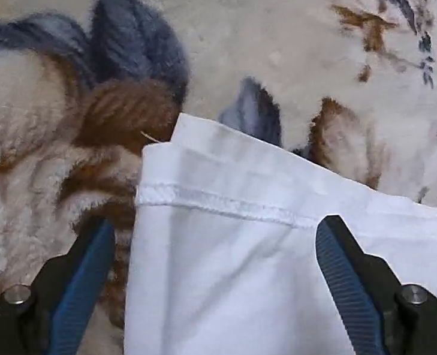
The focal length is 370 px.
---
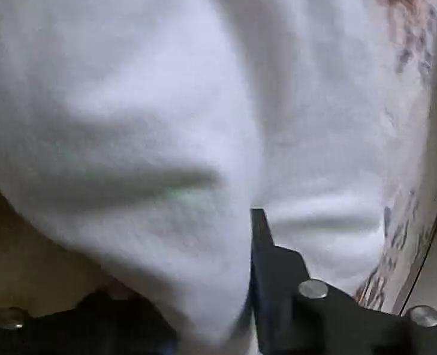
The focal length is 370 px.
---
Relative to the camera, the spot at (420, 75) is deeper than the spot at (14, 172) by 325 mm.
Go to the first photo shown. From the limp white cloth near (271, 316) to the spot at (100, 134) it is 111 mm.
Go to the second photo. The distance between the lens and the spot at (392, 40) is 301 mm.
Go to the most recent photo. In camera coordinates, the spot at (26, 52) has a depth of 60 mm.
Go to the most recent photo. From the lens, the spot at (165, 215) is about 82 mm away.
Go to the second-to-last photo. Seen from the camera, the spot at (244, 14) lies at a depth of 161 mm.
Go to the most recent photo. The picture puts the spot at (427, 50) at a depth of 407 mm.
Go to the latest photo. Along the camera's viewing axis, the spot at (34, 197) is 73 mm out.
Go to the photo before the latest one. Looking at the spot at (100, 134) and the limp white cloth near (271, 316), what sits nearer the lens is the spot at (100, 134).
